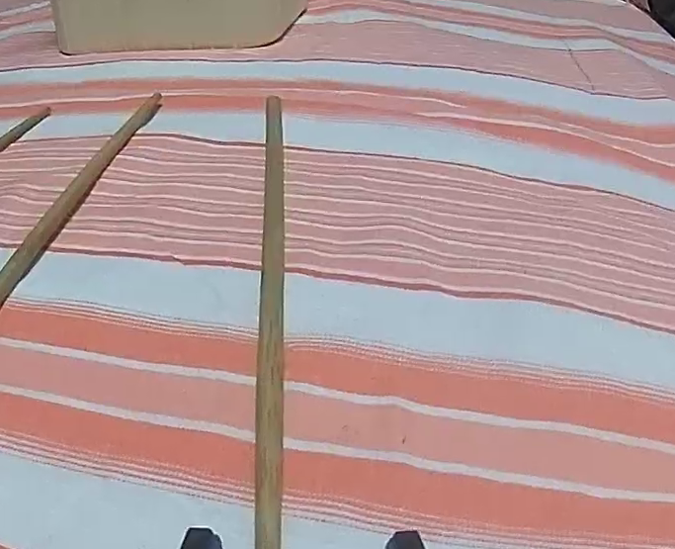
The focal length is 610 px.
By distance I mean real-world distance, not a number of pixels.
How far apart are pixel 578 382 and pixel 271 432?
85 millimetres

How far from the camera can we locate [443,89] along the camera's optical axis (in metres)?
0.306

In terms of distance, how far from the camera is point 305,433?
0.143 m

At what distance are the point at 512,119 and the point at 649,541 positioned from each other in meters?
0.212

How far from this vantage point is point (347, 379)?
0.515ft

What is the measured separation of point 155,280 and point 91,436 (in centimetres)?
6.1

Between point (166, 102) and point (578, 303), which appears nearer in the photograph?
point (578, 303)

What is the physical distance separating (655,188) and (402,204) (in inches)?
4.71

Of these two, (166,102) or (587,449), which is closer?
(587,449)

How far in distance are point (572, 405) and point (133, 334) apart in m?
0.124

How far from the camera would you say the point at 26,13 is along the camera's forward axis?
0.480 metres

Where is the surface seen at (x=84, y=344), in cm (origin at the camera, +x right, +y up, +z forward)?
(-7.3, -1.9, 16.4)

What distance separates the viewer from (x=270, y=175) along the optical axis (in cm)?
23.4

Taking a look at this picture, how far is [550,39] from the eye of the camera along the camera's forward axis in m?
0.397

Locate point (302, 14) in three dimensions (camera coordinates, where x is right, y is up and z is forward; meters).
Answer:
(-0.022, 0.192, 0.417)

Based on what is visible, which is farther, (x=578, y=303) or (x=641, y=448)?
(x=578, y=303)

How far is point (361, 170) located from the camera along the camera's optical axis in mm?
239

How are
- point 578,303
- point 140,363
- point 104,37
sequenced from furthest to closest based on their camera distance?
point 104,37
point 578,303
point 140,363

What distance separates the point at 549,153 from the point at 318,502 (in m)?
0.194

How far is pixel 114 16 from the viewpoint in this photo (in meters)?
0.349

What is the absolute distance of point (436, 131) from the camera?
26.7cm

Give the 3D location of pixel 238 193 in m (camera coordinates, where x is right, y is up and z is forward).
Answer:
(-0.036, 0.031, 0.225)

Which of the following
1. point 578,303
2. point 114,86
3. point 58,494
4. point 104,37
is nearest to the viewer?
point 58,494
